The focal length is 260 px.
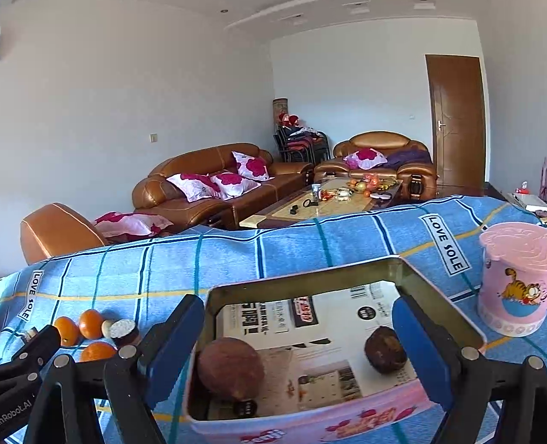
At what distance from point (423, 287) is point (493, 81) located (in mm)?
4143

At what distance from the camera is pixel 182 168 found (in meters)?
2.506

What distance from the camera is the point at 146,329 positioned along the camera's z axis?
0.253m

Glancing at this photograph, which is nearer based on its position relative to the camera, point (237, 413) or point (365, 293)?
point (237, 413)

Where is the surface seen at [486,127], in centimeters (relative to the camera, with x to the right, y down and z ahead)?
(316.4, -145.7, 278.9)

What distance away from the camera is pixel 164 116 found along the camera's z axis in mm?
2531

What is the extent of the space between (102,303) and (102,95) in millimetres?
2467

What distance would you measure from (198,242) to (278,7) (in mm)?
3897

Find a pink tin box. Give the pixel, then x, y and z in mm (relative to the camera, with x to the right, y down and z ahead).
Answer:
[294, 430], at (9, 116, 112)

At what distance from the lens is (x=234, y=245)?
322 millimetres

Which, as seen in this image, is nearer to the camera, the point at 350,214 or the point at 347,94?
the point at 350,214

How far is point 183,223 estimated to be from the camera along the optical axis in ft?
5.986

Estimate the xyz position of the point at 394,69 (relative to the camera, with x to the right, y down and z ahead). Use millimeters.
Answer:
(1792, -2360, 3207)

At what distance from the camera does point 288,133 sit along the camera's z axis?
12.648 ft

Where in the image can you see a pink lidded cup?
(522, 279)

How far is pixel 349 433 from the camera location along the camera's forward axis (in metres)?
0.121

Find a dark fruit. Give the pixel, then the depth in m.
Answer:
(384,350), 0.161 m

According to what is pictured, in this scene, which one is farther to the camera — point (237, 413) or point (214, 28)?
point (214, 28)

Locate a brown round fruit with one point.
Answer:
(230, 368)

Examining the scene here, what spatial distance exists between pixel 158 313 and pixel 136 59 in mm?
2861

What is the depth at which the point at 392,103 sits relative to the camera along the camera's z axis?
3404 mm
